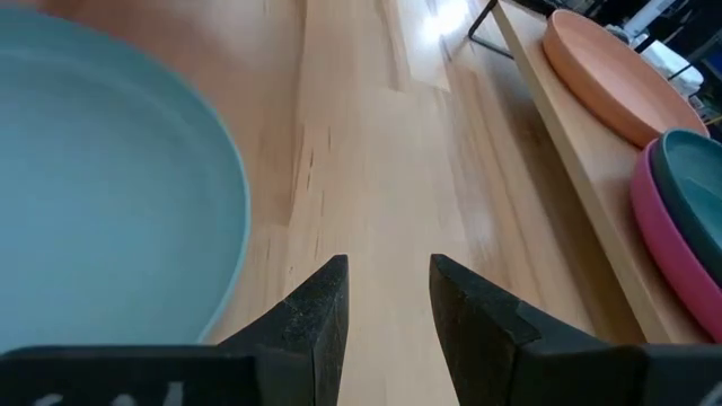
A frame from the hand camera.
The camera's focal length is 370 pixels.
**Question:** From where this photo was taken, how far away is the point at <377, 188>?
**Answer:** 8.6 in

**Question:** From where this photo was taken, how far away is the point at <469, 267>?
**Answer:** 8.5 in

**Question:** From where this photo was taken, how far away is the point at <646, 300>?
**Answer:** 7.6 in

